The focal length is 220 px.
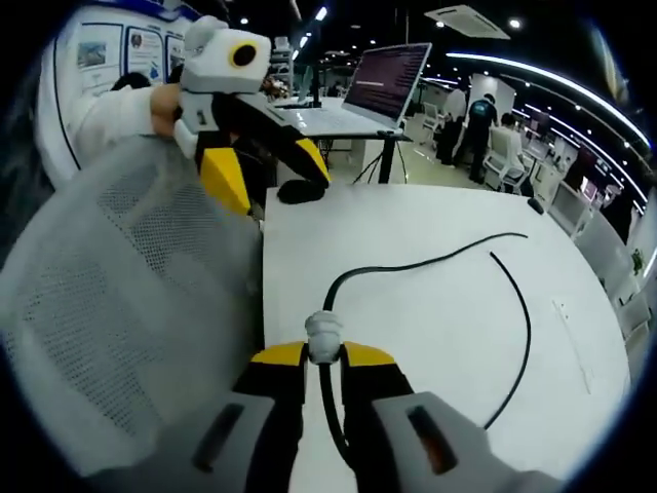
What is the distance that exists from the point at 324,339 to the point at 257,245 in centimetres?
27.7

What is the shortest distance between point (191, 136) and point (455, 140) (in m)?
3.92

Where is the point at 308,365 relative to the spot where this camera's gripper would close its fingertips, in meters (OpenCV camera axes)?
(-0.026, 0.068, 0.090)

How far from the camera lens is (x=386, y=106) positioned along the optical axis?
0.44 m

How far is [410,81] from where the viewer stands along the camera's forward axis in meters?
0.36

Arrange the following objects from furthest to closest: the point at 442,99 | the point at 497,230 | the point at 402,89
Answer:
the point at 442,99, the point at 497,230, the point at 402,89

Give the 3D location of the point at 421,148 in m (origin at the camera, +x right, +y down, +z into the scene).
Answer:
(1.883, -2.013, 3.765)

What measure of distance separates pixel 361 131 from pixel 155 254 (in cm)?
42.5

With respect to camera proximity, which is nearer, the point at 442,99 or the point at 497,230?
the point at 497,230

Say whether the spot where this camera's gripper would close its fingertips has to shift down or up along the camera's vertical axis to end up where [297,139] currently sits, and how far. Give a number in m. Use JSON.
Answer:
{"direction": "up", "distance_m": 0.160}

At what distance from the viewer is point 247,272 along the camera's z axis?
0.31 meters

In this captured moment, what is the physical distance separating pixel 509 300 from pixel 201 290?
0.48 metres

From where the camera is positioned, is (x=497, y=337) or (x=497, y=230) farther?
(x=497, y=230)

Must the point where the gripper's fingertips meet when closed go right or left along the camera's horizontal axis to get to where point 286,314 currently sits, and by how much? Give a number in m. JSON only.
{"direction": "left", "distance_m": 0.056}

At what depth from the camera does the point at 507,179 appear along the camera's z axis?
1.88 metres

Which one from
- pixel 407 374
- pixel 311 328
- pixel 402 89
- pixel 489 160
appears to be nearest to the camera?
pixel 311 328

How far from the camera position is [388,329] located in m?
0.25

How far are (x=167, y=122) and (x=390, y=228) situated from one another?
1.308 feet

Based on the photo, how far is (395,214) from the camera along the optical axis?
445 mm

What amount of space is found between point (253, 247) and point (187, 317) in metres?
0.18

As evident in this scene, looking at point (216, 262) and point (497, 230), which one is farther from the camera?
point (497, 230)

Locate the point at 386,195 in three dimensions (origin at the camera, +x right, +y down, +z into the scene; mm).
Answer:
(141, -127, 502)

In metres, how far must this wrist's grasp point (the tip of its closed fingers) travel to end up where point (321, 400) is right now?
0.12

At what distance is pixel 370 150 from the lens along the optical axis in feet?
6.40

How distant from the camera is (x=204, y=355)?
0.18 meters

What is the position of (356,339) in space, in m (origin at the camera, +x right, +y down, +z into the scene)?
(0.034, 0.110, 0.242)

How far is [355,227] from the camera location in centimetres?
40.0
